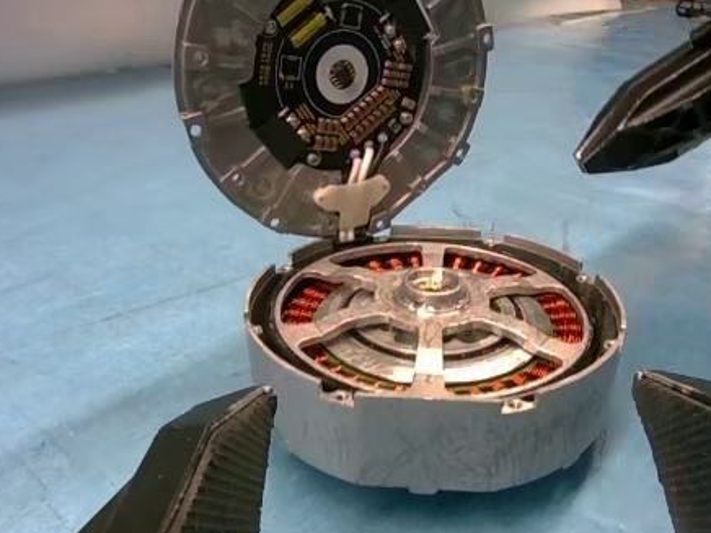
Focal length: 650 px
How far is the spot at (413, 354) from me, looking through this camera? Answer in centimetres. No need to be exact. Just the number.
14
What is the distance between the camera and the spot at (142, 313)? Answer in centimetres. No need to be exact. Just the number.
22
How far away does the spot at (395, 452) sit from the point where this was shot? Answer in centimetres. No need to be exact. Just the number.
12
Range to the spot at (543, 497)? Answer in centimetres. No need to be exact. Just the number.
14
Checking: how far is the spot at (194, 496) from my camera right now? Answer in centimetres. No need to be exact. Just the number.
7
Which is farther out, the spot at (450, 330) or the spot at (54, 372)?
spot at (54, 372)
